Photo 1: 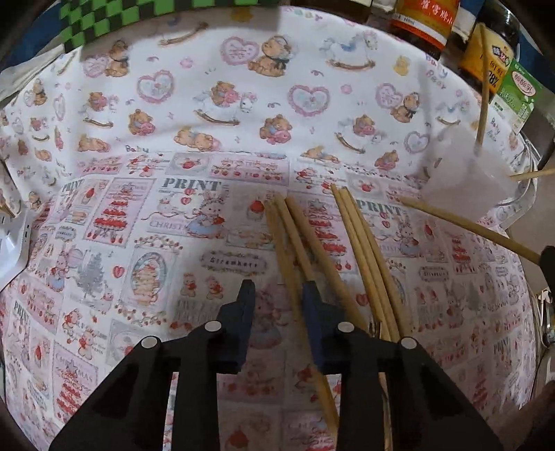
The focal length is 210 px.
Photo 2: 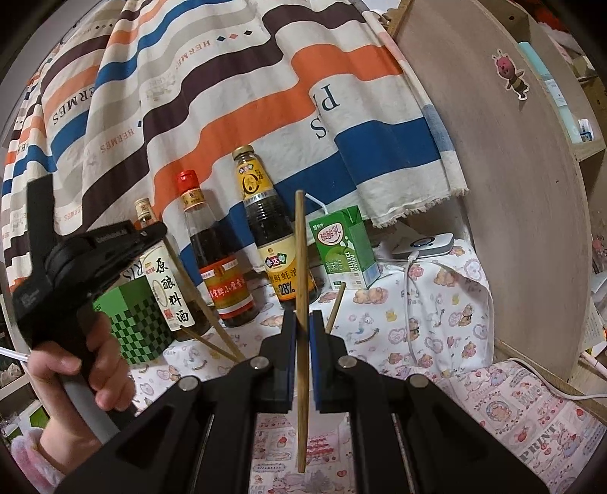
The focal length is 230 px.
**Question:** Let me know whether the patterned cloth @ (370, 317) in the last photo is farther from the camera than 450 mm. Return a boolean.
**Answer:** False

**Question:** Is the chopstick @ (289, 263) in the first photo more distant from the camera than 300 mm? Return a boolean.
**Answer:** False

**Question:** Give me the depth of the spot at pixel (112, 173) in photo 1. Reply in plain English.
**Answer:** I'd say 170 mm.

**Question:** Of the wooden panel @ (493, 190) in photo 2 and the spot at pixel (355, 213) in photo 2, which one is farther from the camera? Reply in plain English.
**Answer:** the spot at pixel (355, 213) in photo 2

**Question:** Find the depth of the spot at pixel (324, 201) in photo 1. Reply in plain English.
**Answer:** Estimated at 181 mm.

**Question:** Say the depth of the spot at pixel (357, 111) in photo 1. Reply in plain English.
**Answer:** Its depth is about 163 mm.

